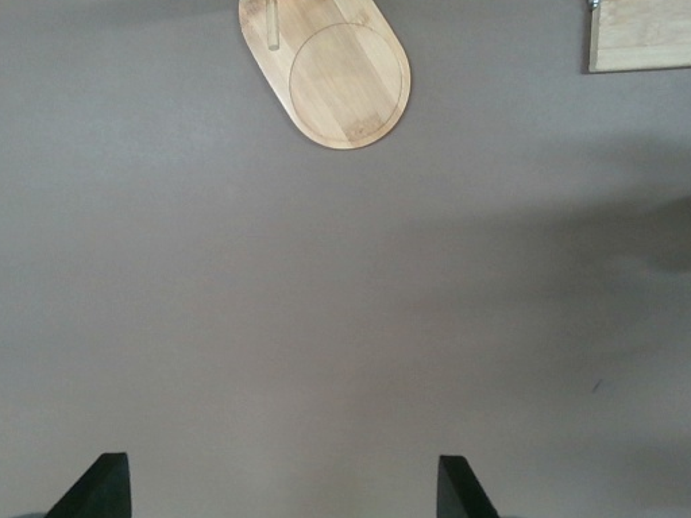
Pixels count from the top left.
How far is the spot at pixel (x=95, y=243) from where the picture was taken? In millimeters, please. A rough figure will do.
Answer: 606
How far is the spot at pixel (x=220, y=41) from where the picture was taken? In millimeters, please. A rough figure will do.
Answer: 568
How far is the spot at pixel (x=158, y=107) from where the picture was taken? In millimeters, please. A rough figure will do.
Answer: 580
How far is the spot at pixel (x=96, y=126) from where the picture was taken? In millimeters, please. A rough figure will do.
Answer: 582
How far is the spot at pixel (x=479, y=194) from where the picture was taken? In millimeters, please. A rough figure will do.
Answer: 600
